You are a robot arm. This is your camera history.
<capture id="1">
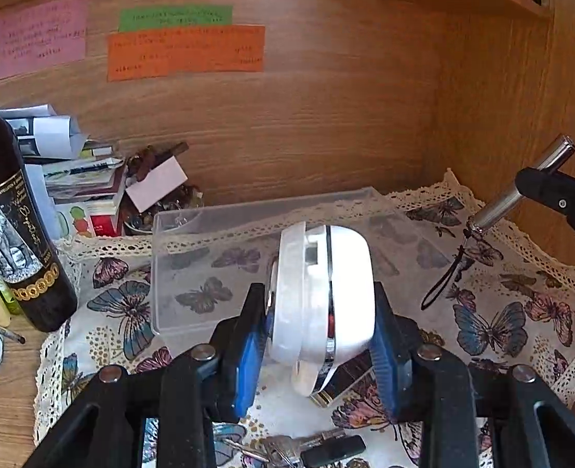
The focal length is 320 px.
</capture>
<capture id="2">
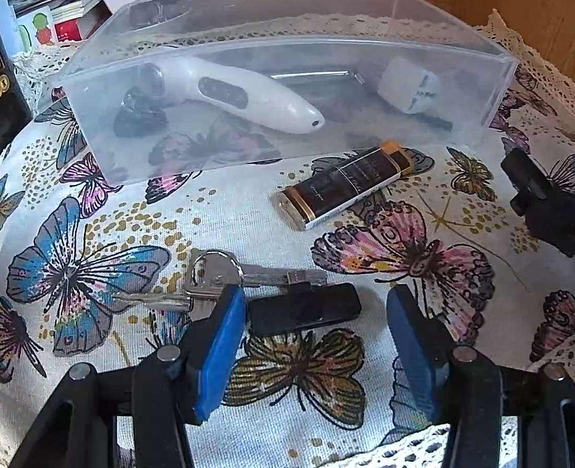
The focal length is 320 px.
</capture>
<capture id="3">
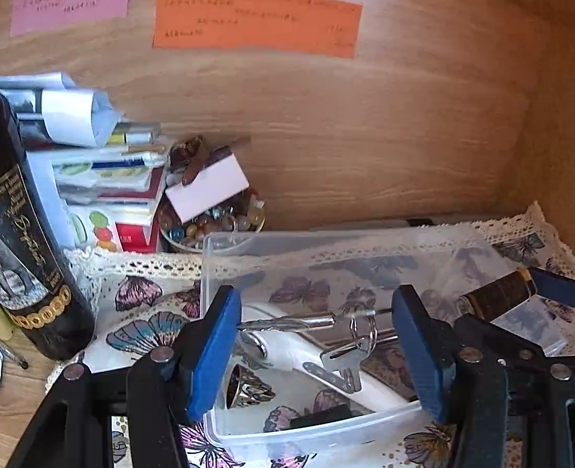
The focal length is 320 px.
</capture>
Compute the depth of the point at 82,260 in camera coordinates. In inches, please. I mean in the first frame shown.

12.3 in

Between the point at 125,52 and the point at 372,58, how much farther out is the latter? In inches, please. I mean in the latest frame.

2.0 in

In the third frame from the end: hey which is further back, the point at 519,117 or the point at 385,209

the point at 385,209

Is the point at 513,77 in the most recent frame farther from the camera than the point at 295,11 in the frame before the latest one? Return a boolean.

true

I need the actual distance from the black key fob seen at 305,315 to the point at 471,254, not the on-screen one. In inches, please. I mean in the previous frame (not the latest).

3.6 in

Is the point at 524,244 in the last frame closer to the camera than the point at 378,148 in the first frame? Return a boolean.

true

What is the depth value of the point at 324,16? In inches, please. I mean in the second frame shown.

10.5 in

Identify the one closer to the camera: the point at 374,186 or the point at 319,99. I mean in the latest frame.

the point at 319,99

